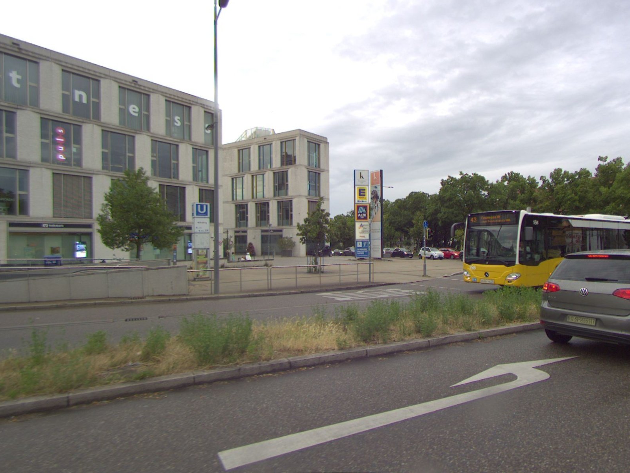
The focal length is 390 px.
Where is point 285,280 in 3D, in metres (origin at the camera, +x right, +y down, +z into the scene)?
(-1.33, 1.93, 18.01)

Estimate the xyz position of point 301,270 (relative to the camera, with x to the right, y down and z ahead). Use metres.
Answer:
(-0.77, 2.00, 23.75)

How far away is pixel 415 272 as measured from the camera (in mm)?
22848

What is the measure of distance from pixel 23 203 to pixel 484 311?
34.5 meters

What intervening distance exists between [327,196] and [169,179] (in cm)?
2404

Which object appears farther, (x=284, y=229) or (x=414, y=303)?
(x=284, y=229)

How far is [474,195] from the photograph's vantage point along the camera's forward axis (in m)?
61.0

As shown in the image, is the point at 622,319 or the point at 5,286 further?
the point at 5,286

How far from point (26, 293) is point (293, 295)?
25.9ft

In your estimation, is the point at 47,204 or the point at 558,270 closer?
the point at 558,270

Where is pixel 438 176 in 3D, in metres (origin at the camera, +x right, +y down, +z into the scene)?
(21.85, -10.18, 67.11)

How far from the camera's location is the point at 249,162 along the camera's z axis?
57.6m

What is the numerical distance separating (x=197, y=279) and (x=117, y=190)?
10639 mm

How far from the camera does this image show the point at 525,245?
44.1 feet

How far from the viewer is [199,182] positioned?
4116cm

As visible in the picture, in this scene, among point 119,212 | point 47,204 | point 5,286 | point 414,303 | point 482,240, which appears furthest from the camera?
point 47,204

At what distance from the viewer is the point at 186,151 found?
3997cm

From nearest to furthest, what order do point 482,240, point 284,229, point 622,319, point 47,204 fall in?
point 622,319, point 482,240, point 47,204, point 284,229

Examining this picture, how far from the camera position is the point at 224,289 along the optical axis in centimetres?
1462

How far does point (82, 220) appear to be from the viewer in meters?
32.9

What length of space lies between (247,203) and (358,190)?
20864 millimetres

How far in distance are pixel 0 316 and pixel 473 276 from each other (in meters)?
14.5

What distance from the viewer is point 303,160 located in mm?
53082
